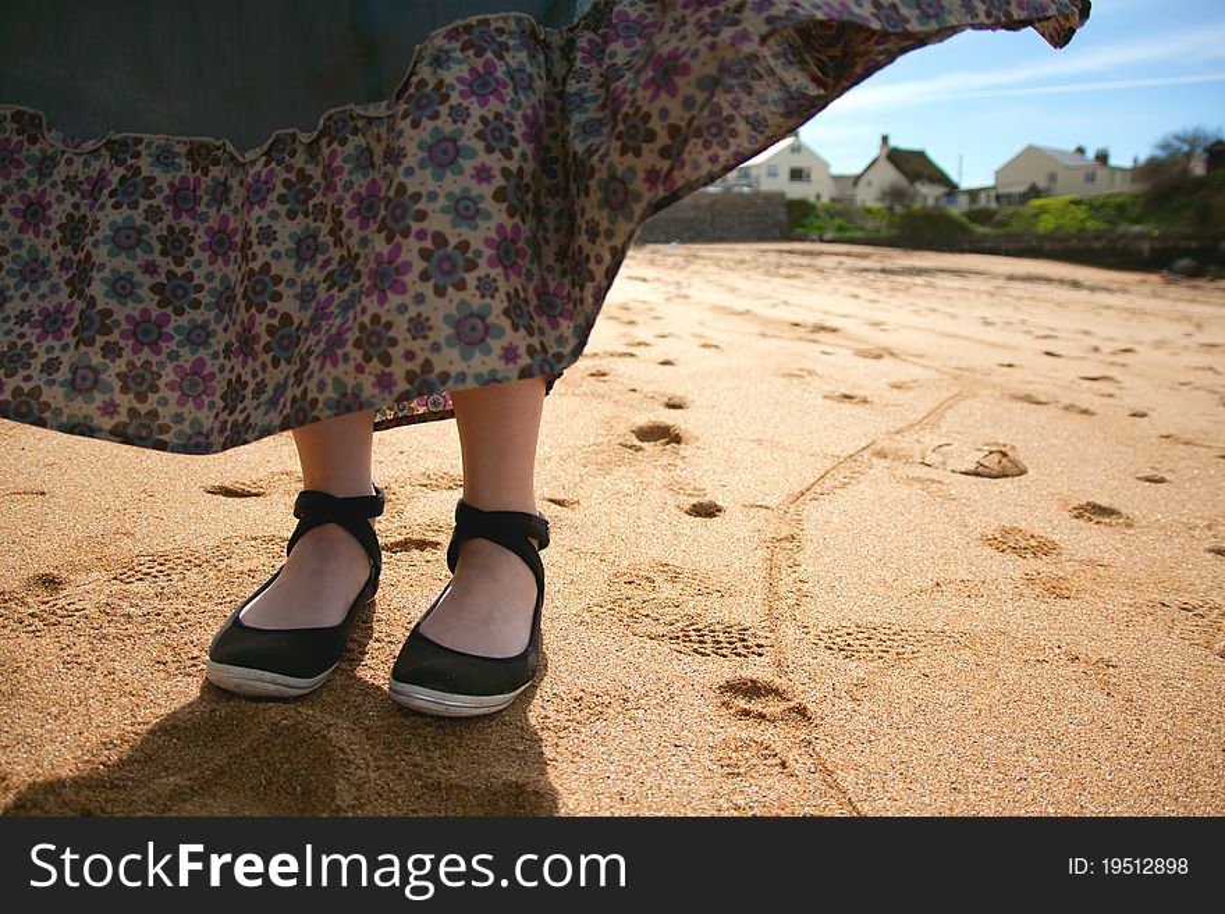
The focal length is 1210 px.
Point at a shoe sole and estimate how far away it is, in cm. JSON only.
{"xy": [448, 700], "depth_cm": 82.0}
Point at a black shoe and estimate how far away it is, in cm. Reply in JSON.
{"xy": [467, 671], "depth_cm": 82.9}
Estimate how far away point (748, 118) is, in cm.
76.2
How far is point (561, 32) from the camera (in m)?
0.82
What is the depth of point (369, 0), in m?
0.80
